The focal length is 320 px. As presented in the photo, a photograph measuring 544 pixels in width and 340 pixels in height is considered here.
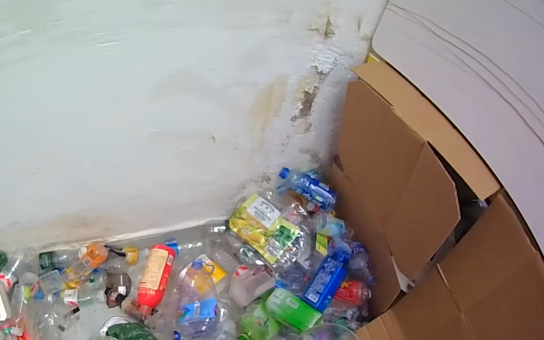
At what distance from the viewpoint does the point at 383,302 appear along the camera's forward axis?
2.831ft

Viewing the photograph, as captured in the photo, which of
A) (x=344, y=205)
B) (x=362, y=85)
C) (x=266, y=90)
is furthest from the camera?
(x=344, y=205)

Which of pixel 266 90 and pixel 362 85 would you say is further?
pixel 266 90

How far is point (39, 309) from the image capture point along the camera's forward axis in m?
0.732

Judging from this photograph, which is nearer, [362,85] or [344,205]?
[362,85]

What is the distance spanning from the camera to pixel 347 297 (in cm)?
86.1

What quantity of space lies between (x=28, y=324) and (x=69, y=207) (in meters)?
0.406

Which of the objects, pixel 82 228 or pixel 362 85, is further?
pixel 82 228

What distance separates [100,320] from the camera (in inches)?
31.75

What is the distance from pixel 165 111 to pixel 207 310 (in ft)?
1.727

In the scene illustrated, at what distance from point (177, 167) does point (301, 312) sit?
20.91 inches

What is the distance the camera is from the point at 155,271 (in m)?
0.847

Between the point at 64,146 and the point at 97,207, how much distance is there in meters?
0.250

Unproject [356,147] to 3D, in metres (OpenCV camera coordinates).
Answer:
(0.223, -0.065, 0.810)

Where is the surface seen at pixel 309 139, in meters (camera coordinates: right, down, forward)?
(0.120, -0.096, 0.982)

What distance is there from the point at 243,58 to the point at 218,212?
543 millimetres

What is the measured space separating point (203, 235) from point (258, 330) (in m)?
0.405

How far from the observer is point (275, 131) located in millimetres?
909

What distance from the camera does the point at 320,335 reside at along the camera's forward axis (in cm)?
85.6

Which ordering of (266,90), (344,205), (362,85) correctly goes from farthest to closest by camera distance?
(344,205) → (266,90) → (362,85)

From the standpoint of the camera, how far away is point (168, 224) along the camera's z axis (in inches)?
38.47

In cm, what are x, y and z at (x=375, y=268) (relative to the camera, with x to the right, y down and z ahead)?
(32.8, 28.0, 90.1)

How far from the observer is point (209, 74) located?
0.699 m
